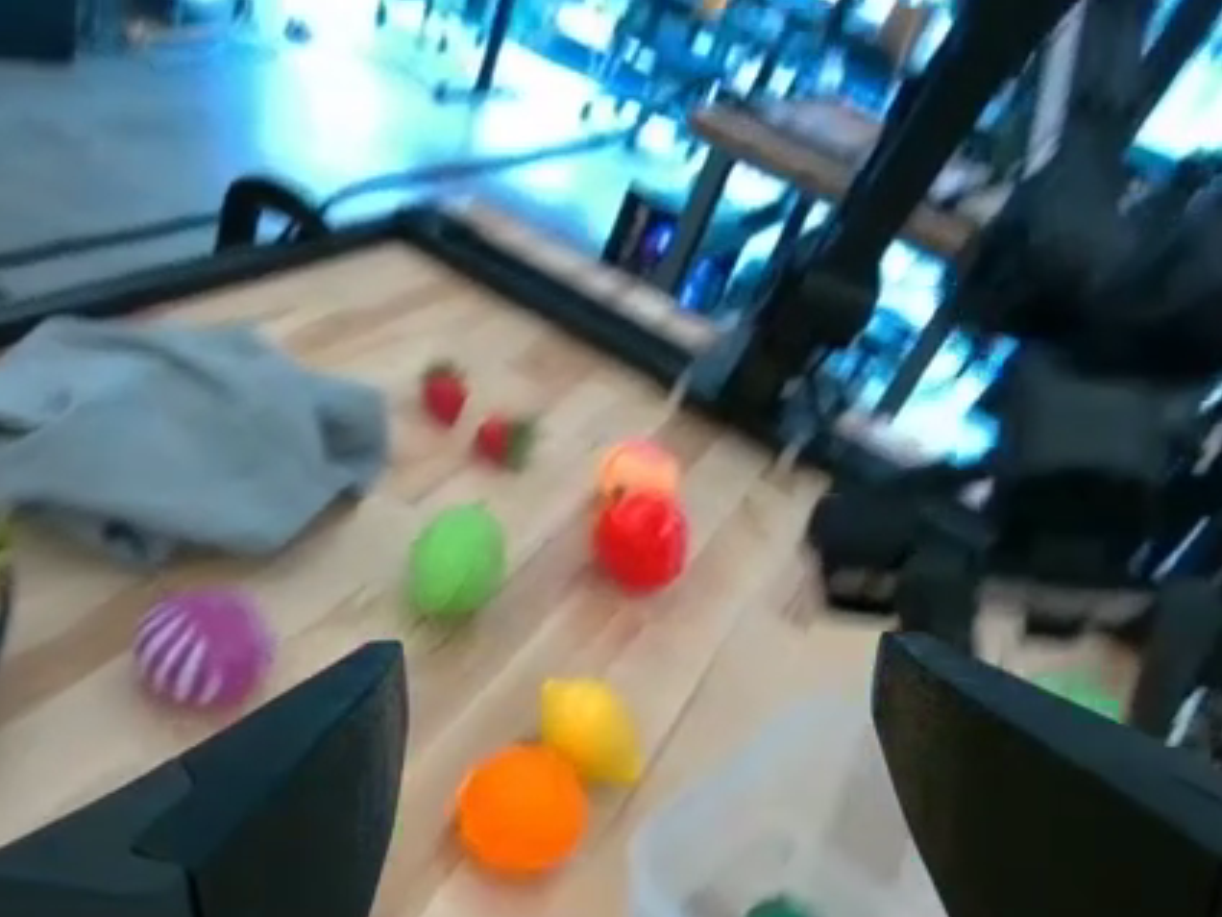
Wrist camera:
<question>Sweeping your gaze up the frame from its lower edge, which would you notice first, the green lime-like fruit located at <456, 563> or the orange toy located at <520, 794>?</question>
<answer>the orange toy</answer>
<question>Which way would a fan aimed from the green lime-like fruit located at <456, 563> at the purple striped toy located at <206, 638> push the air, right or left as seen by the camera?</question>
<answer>left</answer>
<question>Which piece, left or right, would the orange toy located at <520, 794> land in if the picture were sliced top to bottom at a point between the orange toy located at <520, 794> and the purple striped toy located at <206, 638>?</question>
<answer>right</answer>
